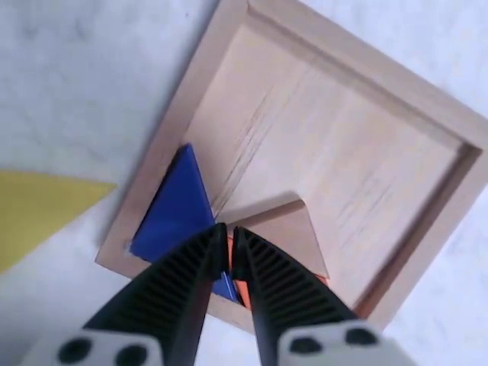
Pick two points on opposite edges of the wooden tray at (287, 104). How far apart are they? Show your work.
True span ≈ 12.7 cm
Edges: (165, 116), (439, 250)
Span in pixels = √((439 − 165)² + (250 − 116)²) = 305 px
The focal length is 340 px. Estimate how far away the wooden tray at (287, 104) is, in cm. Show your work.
Distance from the camera = focal length × true span ÷ span in pixels = 340 × 12.7 ÷ 305 = 14.2 cm
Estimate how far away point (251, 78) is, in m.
0.131
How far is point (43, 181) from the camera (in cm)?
13.1
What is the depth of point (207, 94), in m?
0.131
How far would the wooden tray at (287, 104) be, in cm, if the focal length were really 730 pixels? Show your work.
Distance from the camera = focal length × true span ÷ span in pixels = 730 × 12.7 ÷ 305 = 30.4 cm
